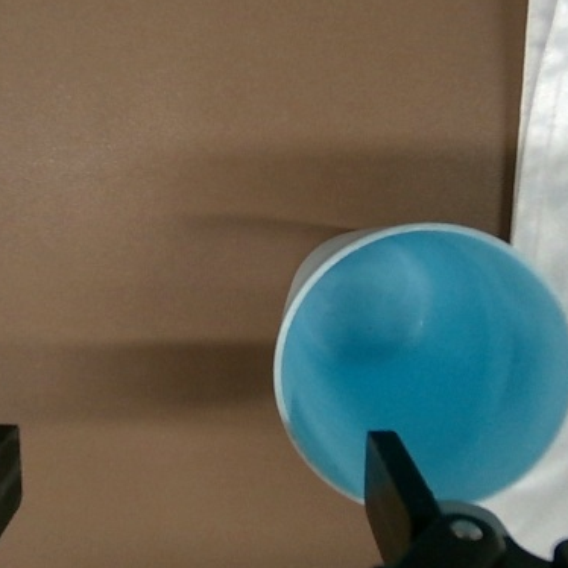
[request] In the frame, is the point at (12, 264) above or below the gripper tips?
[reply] Above.
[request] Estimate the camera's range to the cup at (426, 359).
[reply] 21.8cm.
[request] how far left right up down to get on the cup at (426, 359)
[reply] Right 8.3cm / up 1.1cm.
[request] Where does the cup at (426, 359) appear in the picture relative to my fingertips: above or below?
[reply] Above.
